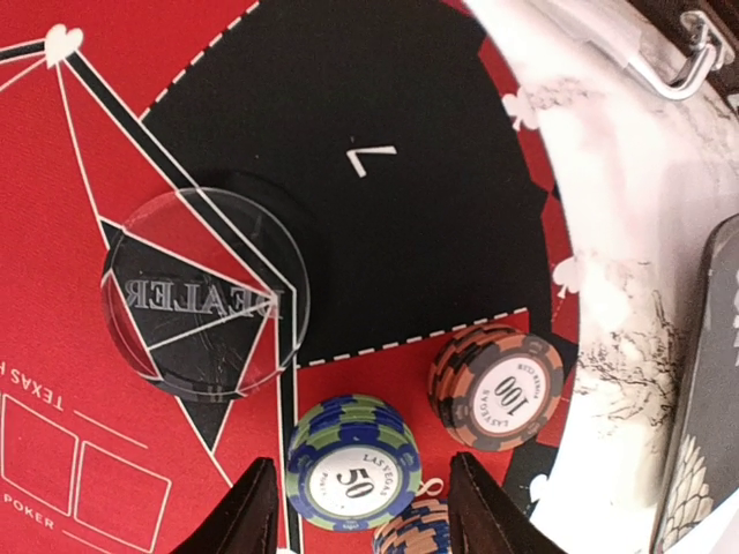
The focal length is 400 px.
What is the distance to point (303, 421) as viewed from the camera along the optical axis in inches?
4.59

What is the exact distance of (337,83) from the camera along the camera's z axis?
4.22 inches

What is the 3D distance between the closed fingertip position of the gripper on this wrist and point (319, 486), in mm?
18

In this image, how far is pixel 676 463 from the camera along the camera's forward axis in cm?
13.1

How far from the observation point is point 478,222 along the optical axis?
0.120m

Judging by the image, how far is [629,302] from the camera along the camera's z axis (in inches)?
5.48

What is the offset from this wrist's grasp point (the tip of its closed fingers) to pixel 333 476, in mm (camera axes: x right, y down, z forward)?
(-9, 6, 10)

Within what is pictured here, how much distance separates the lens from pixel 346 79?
107 mm

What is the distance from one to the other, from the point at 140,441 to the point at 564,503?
0.183 metres

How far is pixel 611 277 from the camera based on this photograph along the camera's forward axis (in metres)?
0.135

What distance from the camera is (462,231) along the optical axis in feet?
0.392

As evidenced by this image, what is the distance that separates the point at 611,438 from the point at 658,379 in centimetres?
3.7

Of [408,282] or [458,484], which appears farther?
[408,282]

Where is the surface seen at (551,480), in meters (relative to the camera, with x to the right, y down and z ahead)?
(0.084, 0.091, 0.145)

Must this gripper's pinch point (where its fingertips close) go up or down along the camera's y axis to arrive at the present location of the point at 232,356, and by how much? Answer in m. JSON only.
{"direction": "up", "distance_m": 0.028}

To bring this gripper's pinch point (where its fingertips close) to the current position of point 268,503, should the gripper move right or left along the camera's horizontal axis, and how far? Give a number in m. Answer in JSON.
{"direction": "left", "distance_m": 0.023}

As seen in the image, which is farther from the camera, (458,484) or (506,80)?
(506,80)

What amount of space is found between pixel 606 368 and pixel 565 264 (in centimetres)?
5.5

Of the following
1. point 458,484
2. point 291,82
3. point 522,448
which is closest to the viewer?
point 458,484

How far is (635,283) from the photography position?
13.8 cm

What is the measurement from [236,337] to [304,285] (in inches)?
0.98

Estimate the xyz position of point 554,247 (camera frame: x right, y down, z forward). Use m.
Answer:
(0.067, -0.009, 0.126)

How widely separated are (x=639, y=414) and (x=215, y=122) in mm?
213

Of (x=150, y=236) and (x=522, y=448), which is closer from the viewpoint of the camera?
(x=150, y=236)

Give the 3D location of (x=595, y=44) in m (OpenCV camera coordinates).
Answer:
(0.092, -0.090, 0.119)

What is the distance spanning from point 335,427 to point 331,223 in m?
0.058

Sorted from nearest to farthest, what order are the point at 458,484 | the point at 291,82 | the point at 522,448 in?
the point at 458,484 → the point at 291,82 → the point at 522,448
